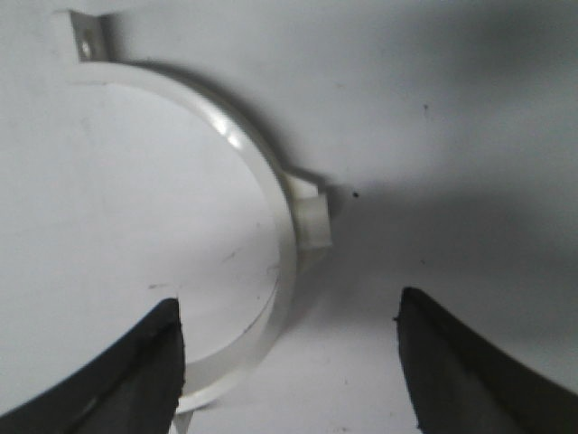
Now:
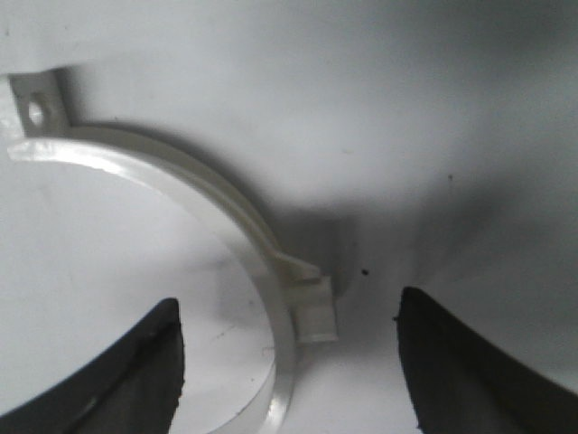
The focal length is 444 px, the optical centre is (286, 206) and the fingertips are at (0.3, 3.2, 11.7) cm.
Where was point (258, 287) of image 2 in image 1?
[269, 203]
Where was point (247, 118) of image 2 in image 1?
[256, 58]
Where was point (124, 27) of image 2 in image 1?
out of view
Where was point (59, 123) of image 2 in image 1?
[102, 58]
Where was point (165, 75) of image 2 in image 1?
[191, 21]
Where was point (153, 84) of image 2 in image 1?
[181, 29]
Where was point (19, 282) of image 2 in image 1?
[58, 207]
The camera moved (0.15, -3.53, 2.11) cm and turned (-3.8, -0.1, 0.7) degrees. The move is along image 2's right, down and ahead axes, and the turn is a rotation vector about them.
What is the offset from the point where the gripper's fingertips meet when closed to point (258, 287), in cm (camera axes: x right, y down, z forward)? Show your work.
Same point in image 1: (269, 203)
Lens distortion: small
Without the rotation = (269, 203) rotated by (3.8, 0.1, -0.7) degrees = (270, 174)
Disparity in y = 174 − 287 = -113 px
Pixels from centre = 174 − 206 = -32 px
Depth = (focal length × move down − pixels from centre × move ahead) ÷ disparity = (444 × (-3.53) − (-32) × 2.11) ÷ (-113) = (-1567.32 − (-67.52)) ÷ (-113) = -1499.8 ÷ (-113) = 13.3 cm
Right of the camera = (x − centre x) × depth ÷ focal length = (258 − 286) × 13.3 ÷ 444 = -0.8 cm
Down from the camera = (y − centre y) × depth ÷ focal length = (287 − 206) × 13.3 ÷ 444 = 2.4 cm
Offset = (right, down, depth) − fingertips = (-0.8, 2.4, 13.3) − (0.3, 3.2, 11.7) = (-1.1, -0.8, 1.6) cm
Between the fingers? no
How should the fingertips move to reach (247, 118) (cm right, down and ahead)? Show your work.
Same point in image 1: (256, 58)
Lens distortion: small
Without the rotation = (256, 58) rotated by (3.8, 0.1, -0.7) degrees = (254, 25)
Disparity in y = 25 − 118 = -93 px
Pixels from centre = 25 − 206 = -181 px
Depth = (focal length × move down − pixels from centre × move ahead) ÷ disparity = (444 × (-3.53) − (-181) × 2.11) ÷ (-93) = (-1567.32 − (-381.91)) ÷ (-93) = -1185.41 ÷ (-93) = 12.7 cm
Right of the camera = (x − centre x) × depth ÷ focal length = (247 − 286) × 12.7 ÷ 444 = -1.1 cm
Down from the camera = (y − centre y) × depth ÷ focal length = (118 − 206) × 12.7 ÷ 444 = -2.5 cm
Offset = (right, down, depth) − fingertips = (-1.1, -2.5, 12.7) − (0.3, 3.2, 11.7) = (-1.4, -5.7, 1.0) cm
Between the fingers? no
